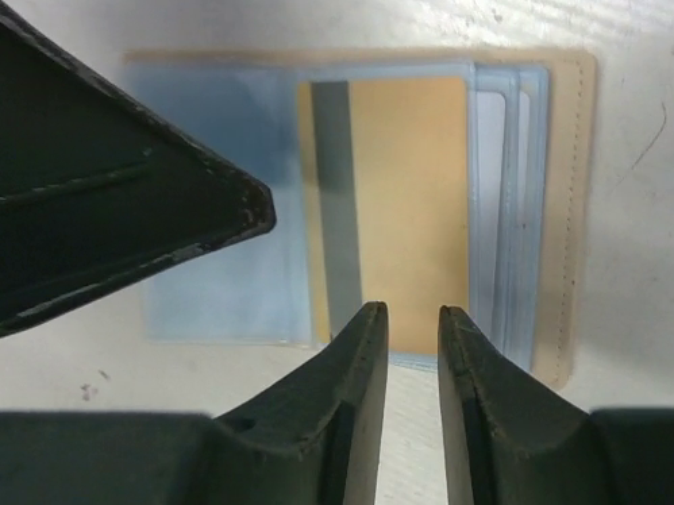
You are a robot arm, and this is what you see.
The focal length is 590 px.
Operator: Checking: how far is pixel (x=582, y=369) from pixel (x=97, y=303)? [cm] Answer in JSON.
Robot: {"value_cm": 19.5}
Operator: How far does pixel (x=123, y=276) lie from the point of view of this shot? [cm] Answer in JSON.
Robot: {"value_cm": 13.7}
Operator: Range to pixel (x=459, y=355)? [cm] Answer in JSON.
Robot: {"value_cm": 10.3}
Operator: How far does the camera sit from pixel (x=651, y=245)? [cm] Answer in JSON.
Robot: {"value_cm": 16.1}
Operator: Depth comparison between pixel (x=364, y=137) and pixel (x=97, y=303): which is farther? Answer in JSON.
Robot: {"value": "pixel (x=97, y=303)"}
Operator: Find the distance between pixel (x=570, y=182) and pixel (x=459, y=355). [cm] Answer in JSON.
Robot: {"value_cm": 8.8}
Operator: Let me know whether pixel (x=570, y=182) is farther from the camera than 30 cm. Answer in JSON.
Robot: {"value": false}
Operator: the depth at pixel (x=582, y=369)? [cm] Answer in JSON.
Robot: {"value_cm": 18.0}
